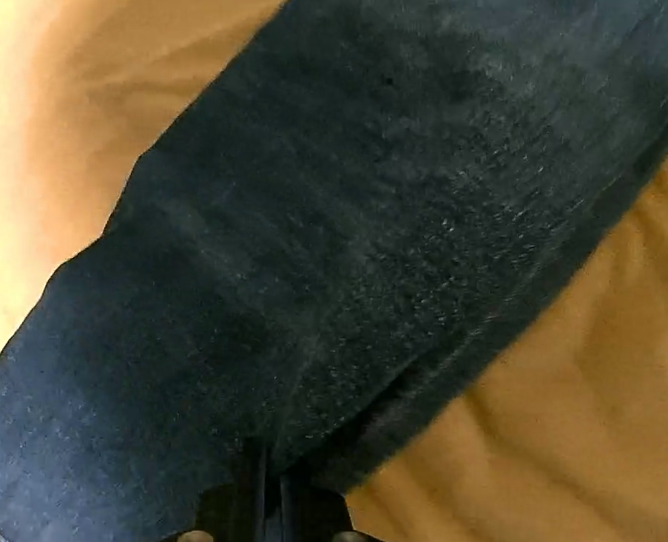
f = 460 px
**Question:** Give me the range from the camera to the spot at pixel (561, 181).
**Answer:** 5.5 in.

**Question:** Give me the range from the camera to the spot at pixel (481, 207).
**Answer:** 5.6 in.

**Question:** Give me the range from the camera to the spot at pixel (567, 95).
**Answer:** 5.6 in.

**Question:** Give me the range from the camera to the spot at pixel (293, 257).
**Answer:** 6.2 in.

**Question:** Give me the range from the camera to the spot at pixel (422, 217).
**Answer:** 5.7 in.

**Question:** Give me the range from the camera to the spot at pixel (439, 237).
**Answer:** 5.6 in.

